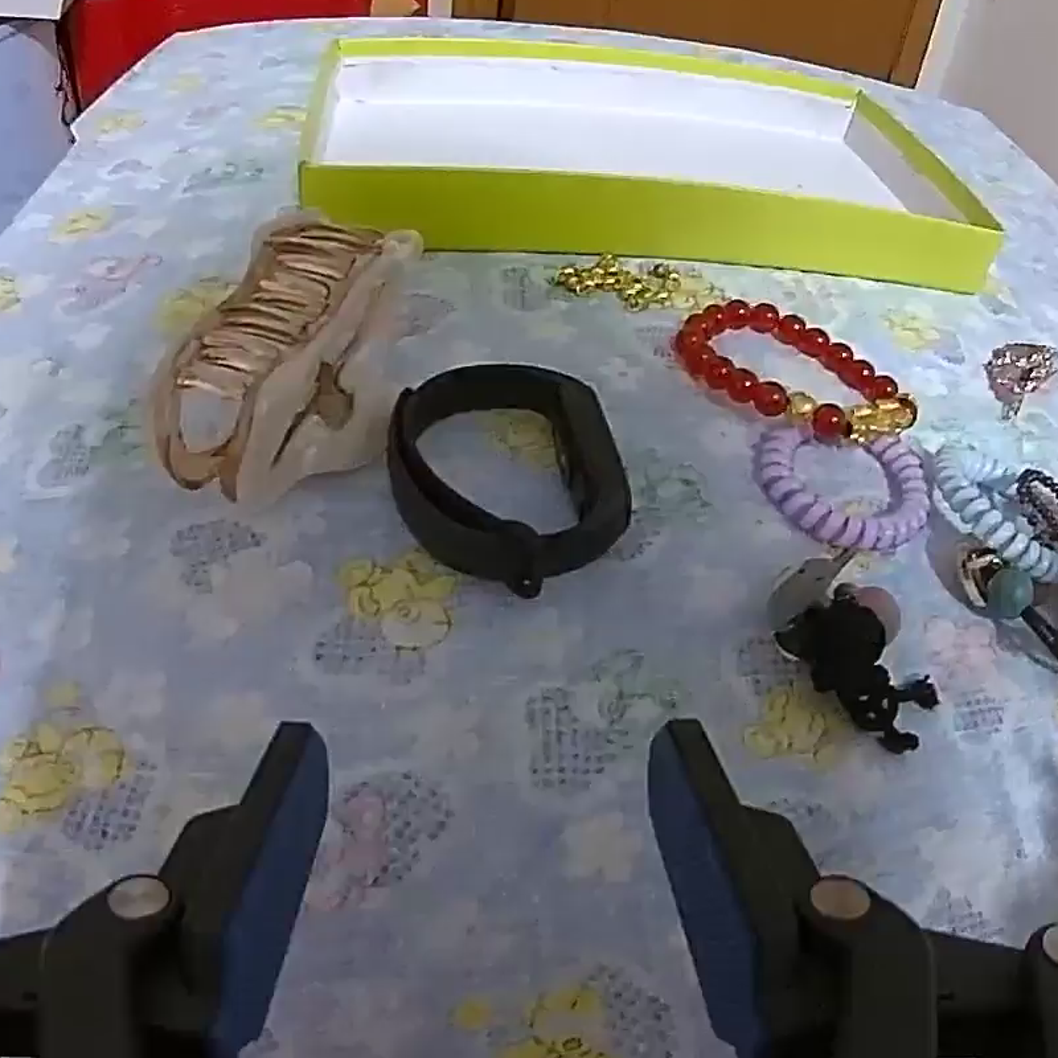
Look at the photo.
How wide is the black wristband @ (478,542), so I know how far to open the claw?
~0.054 m
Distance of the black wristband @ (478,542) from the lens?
~0.175 m
